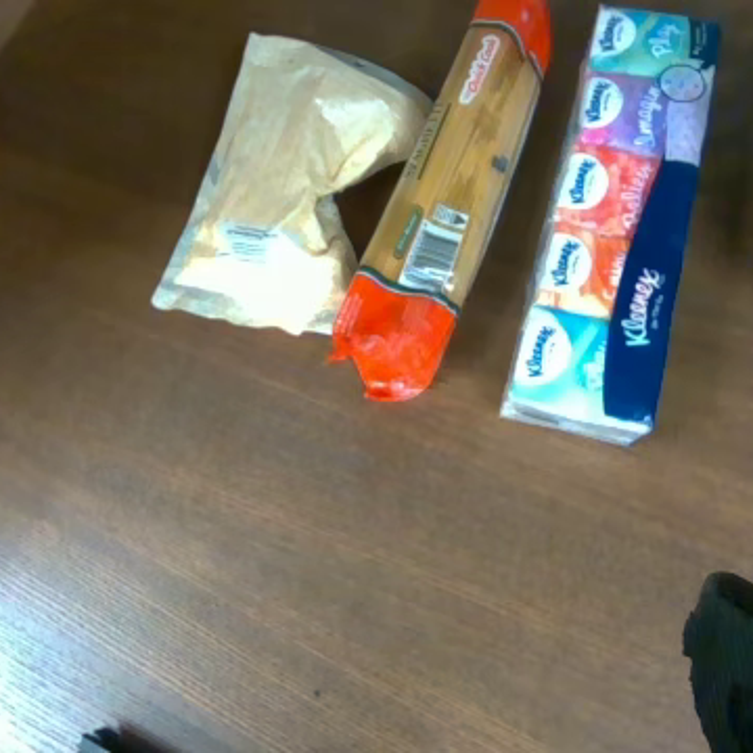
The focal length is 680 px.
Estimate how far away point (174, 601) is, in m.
0.397
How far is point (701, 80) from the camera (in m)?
0.395
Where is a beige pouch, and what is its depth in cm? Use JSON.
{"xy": [277, 189], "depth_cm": 44.0}
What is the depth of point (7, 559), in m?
0.421
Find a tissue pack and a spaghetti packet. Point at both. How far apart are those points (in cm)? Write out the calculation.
Tissue pack: pixel (613, 220), depth ≈ 37.5 cm
Spaghetti packet: pixel (444, 199), depth ≈ 40.5 cm
Gap across the image ≈ 9.2 cm
Depth gap = 40.5 - 37.5 = 3.0 cm
Total distance = √(gap across the image² + depth gap²) = √(9.2² + 3.0²) = 9.7 cm
